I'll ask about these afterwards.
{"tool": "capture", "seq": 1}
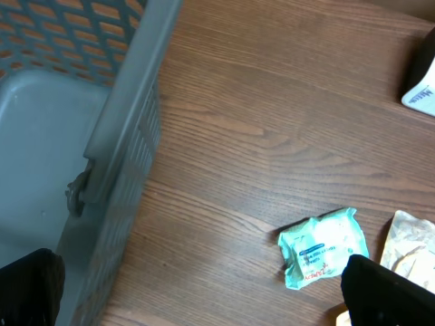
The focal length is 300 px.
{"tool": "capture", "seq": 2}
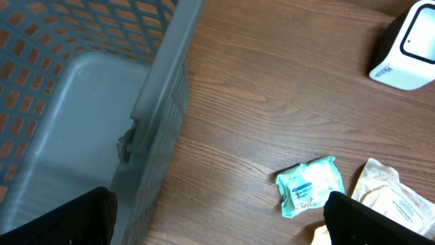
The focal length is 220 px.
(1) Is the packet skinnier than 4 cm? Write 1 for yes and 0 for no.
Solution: 0
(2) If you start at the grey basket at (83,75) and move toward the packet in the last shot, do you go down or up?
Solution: Down
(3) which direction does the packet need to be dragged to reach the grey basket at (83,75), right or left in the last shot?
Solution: Left
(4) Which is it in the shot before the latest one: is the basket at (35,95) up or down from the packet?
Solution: Up
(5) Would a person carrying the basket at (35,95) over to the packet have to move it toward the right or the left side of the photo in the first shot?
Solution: Right
